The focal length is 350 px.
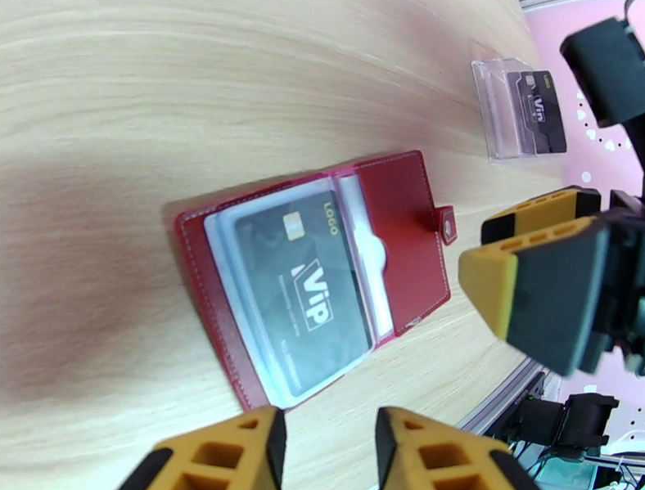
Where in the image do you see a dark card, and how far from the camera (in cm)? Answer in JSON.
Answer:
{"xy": [301, 298], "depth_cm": 15.4}

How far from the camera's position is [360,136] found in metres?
0.189

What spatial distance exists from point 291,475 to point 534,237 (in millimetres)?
172

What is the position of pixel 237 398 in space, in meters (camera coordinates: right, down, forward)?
(-0.039, 0.070, 0.143)

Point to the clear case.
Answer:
[494, 119]

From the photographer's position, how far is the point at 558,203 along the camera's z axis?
14.6 cm

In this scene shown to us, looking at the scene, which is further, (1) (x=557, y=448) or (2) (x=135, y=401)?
(1) (x=557, y=448)

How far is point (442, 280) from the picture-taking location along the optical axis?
0.227 m

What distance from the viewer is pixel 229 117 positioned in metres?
0.142

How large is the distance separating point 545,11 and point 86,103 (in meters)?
0.852

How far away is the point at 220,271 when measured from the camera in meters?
0.133

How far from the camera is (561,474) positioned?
1.657 ft

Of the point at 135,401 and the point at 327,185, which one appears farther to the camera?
the point at 327,185

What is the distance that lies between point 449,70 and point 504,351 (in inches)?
11.30

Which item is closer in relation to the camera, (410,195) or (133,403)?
(133,403)

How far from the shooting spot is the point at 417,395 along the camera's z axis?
0.734ft

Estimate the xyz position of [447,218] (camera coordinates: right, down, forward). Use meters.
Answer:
(0.081, -0.018, 0.214)

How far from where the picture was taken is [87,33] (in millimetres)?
96
